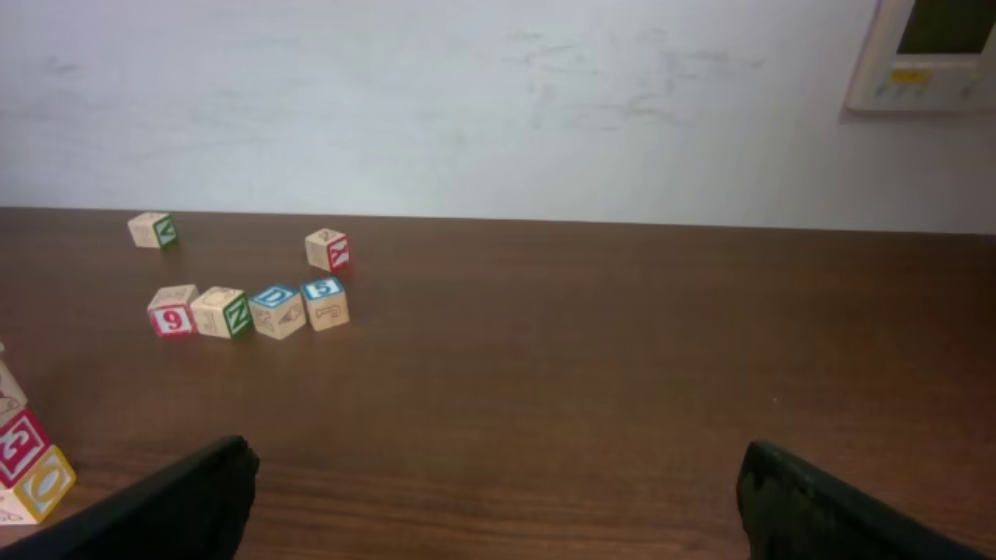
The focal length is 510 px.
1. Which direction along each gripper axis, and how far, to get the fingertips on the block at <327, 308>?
left 14.0 cm, then down 12.6 cm, then forward 29.8 cm
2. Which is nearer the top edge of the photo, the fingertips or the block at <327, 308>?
the block at <327, 308>
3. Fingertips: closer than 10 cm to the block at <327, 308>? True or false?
false
